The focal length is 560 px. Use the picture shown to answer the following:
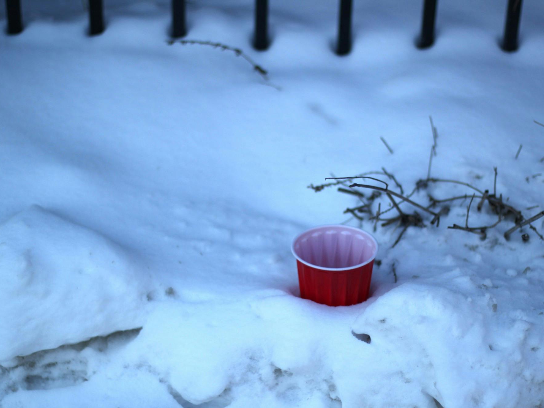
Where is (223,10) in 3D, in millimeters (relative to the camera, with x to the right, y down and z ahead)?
(-249, -994, 2889)

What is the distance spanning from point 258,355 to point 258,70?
145cm

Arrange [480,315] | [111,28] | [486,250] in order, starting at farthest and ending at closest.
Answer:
[111,28], [486,250], [480,315]

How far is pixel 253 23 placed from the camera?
2.83m

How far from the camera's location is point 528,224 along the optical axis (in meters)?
2.01

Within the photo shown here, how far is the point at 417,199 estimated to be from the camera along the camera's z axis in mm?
2106

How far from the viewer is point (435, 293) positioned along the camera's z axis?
5.10ft

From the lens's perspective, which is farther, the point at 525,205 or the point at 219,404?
the point at 525,205

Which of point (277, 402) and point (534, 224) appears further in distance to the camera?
point (534, 224)

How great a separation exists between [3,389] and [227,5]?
213 cm

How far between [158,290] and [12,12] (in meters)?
1.72

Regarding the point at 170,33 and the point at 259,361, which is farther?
the point at 170,33

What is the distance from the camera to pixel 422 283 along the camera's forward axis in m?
1.68

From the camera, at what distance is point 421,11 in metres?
2.85

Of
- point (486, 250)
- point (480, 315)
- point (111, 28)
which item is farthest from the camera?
point (111, 28)

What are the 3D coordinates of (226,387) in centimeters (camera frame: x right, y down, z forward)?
(-13, 53, 163)

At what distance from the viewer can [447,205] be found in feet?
6.83

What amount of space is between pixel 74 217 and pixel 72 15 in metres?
1.45

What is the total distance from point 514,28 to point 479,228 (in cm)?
114

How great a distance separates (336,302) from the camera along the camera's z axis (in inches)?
68.0

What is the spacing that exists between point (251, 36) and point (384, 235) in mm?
1296

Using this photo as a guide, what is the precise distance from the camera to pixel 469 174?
2.13 meters

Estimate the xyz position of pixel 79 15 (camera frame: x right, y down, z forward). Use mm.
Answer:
(-993, -971, 2894)
